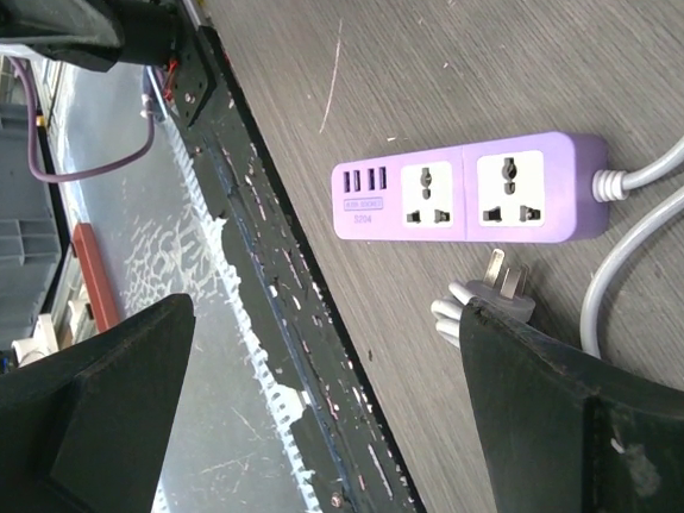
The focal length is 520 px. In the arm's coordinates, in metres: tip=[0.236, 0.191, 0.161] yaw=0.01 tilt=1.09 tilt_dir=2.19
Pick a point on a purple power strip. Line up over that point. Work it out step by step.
Purple power strip: at (501, 191)
Where the gripper would land: (557, 269)
Error right in the image ≈ -0.014 m
Error up in the image ≈ 0.038 m
Image right, in the arm's axes = (cos(yaw), sin(yaw)) = (cos(0.01), sin(0.01)) = (1.000, 0.010)
Image up, in the arm's axes = (-sin(yaw), cos(yaw)) = (-0.010, 1.000)
Move = error right · image right + error up · image up = -0.014 · (1.000, 0.010) + 0.038 · (-0.010, 1.000) = (-0.014, 0.038) m
New position = tip + move = (0.236, 0.191) + (-0.014, 0.038) = (0.222, 0.229) m
Distance to move = √((-0.014)² + 0.038²) = 0.040 m
Lined up before the move (within 0.02 m)? 0.040 ≥ 0.02, so no
